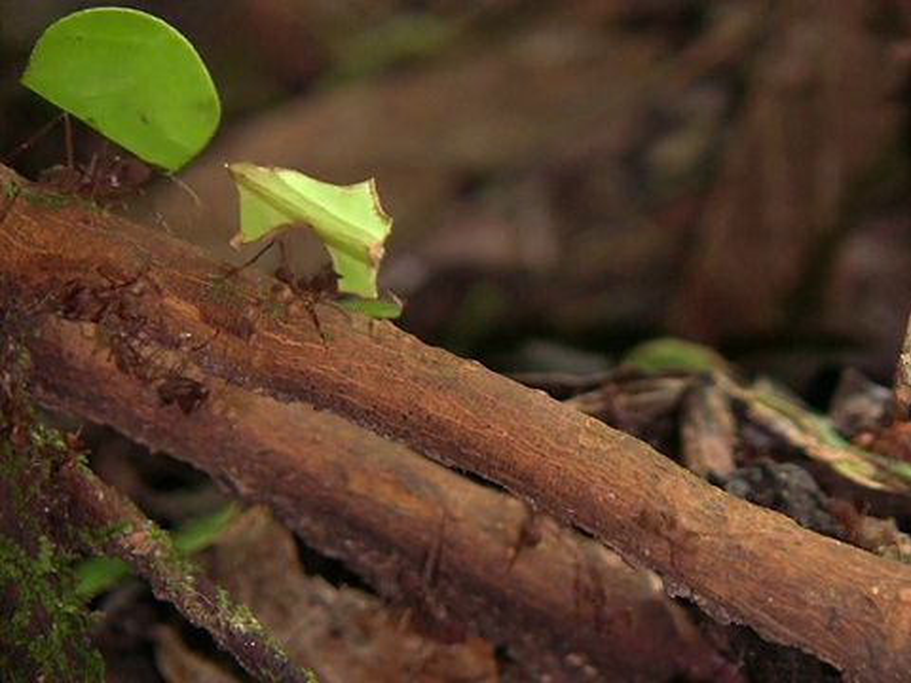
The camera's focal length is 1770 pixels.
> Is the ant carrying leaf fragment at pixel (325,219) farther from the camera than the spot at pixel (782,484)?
nope
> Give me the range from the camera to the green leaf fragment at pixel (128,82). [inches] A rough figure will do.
The green leaf fragment at pixel (128,82) sits about 6 in away.
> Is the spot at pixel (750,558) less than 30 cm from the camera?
yep
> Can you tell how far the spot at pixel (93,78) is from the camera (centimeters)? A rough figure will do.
The spot at pixel (93,78) sits about 14 cm away.
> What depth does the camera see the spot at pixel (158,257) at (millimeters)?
It's about 144 mm away.
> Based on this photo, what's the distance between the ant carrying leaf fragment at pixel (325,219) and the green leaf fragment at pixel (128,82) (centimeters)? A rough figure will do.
Approximately 2 cm.
